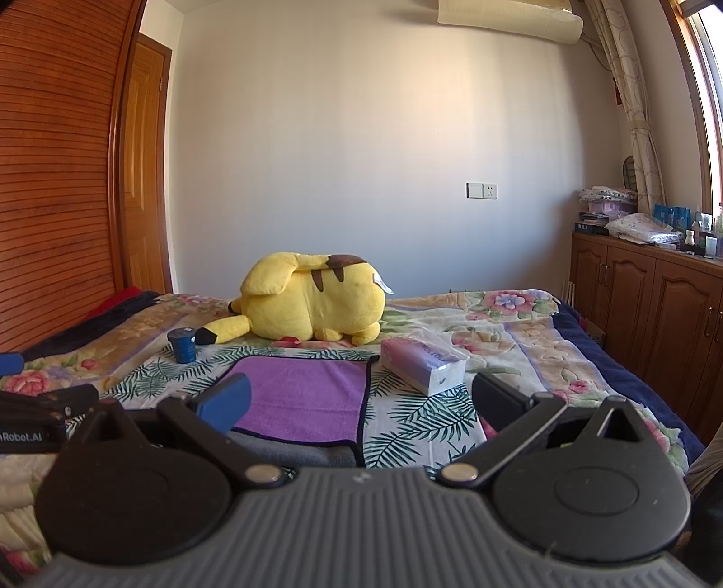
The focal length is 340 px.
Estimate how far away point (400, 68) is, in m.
1.51
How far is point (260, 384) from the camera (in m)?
0.56
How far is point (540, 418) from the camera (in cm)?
7.3
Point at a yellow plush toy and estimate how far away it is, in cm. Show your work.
Position in the image: (292, 295)
Edge pixels: (294, 253), (294, 336)
Size in the image = 336 - 253 = 83 px
Physical size ≈ 21.1 cm
Depth = focal length · physical size / size in the image = 340 · 21.1 / 83 = 86.4 cm
